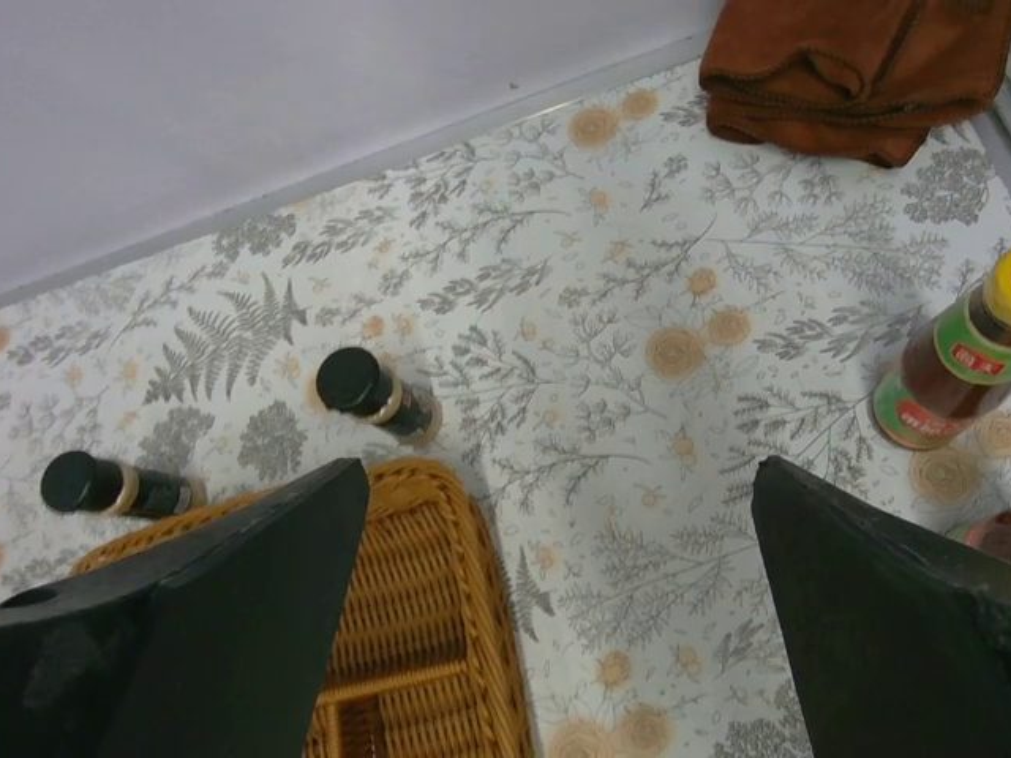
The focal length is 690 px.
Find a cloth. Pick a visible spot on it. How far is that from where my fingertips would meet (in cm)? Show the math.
Where the fingertips would meet: pixel (555, 470), depth ≈ 14.9 cm
Cloth: pixel (834, 78), depth ≈ 45.6 cm
Forward = object depth - fingertip depth = 45.6 - 14.9 = 30.7 cm
Right of the fingertips ≈ 18.6 cm
Down from the fingertips ≈ -22.6 cm
Distance = sqrt(forward^2 + right^2 + down^2) = sqrt(30.7^2 + 18.6^2 + (-22.6)^2) = 42.4 cm
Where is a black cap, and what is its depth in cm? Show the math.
Pixel: (81, 480)
Edge pixels: (82, 452), (82, 509)
Size in pixels = 509 - 452 = 57 px
Physical size ≈ 3.6 cm
Distance = focal length * physical size / size in pixels = 690 * 3.6 / 57 = 43.6 cm
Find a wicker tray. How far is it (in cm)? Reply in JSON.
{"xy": [425, 536], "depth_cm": 46.1}
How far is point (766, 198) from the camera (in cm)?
49.2
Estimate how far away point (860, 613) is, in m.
0.095
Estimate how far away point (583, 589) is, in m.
0.439
